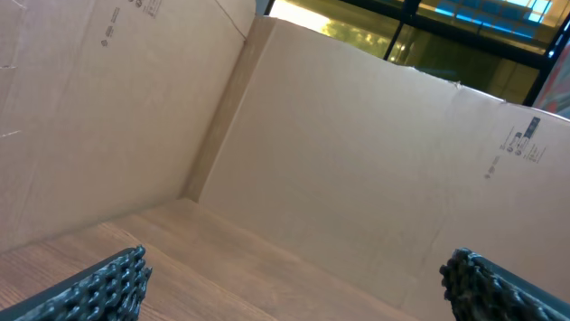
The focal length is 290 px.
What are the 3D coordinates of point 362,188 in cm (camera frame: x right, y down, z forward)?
(26.7, 9.6, 101.1)

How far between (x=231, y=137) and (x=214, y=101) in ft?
0.49

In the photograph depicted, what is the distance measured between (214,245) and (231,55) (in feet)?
2.21

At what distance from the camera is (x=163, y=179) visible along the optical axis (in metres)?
0.98

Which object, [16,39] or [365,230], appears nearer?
[16,39]

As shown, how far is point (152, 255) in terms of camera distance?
725mm

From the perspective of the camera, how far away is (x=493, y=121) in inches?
36.10

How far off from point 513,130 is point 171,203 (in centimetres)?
114.9

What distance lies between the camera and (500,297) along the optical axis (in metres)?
0.07

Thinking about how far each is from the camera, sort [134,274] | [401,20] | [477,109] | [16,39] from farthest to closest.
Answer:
[401,20], [477,109], [16,39], [134,274]

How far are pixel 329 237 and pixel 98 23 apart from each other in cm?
88.1

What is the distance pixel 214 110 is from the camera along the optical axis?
112.7cm

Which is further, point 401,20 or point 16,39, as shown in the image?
point 401,20

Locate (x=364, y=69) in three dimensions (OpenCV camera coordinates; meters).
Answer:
(0.272, -0.312, 1.001)

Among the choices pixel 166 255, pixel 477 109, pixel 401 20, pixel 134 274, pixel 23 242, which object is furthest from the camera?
pixel 401 20

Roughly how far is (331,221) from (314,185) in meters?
0.14

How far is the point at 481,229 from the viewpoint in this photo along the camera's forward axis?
932mm

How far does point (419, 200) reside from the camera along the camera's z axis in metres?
0.97

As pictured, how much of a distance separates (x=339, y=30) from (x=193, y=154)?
7.355 feet

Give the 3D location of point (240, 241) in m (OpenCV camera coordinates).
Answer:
(-0.148, 0.272, 0.982)

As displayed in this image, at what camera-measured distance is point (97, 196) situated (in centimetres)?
72.4

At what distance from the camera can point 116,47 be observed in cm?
60.8

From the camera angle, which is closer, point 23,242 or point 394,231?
point 23,242
